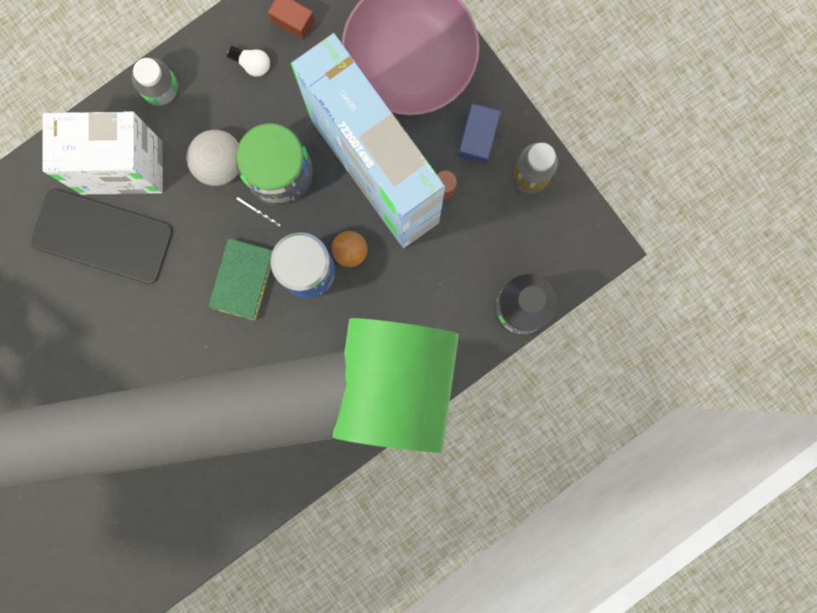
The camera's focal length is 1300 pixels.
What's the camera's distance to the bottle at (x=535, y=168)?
1.47 metres

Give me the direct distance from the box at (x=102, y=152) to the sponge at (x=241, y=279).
0.23 metres

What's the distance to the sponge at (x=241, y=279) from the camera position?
1.56 metres

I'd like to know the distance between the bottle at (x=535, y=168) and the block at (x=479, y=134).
0.12 metres

